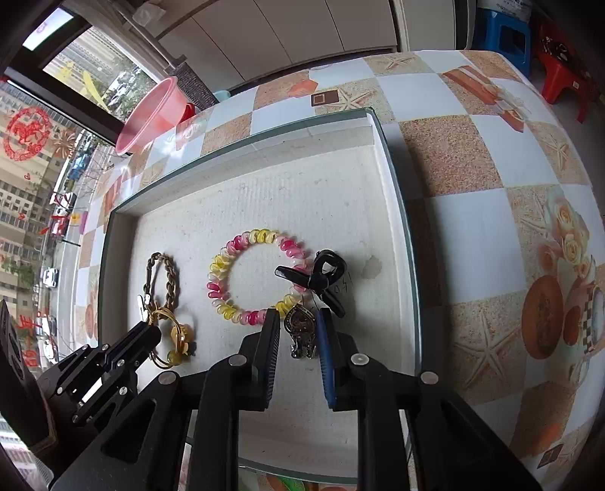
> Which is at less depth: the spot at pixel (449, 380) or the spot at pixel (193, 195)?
the spot at pixel (449, 380)
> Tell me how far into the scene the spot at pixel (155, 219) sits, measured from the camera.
21.5 cm
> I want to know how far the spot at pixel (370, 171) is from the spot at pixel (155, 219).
21.5 cm
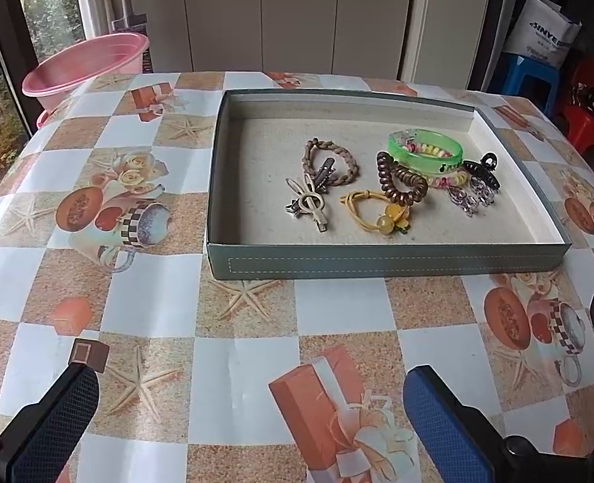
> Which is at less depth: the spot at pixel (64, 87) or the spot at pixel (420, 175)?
the spot at pixel (420, 175)
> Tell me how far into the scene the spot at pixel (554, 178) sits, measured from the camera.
35.6 cm
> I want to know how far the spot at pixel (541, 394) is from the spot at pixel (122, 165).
38.8 cm
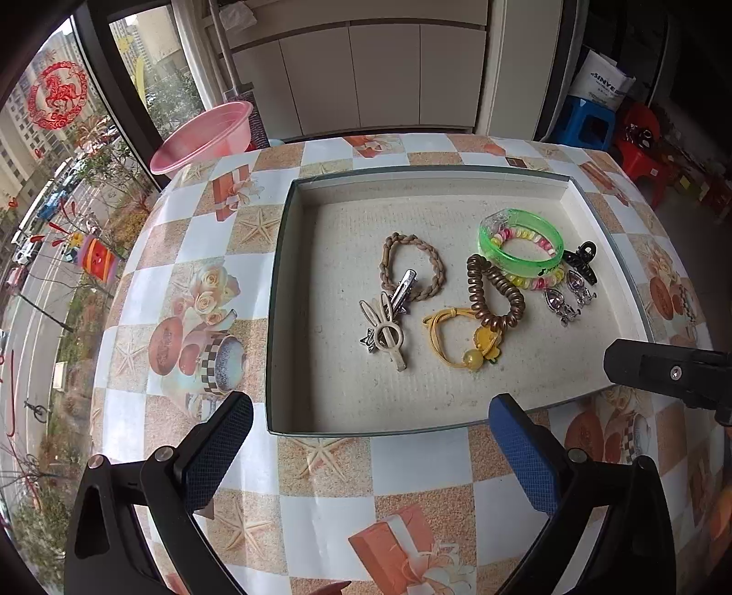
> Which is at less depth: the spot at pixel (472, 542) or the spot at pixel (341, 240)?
the spot at pixel (472, 542)
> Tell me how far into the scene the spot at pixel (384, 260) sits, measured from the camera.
21.1 cm
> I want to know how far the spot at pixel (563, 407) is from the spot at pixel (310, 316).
20.0 cm
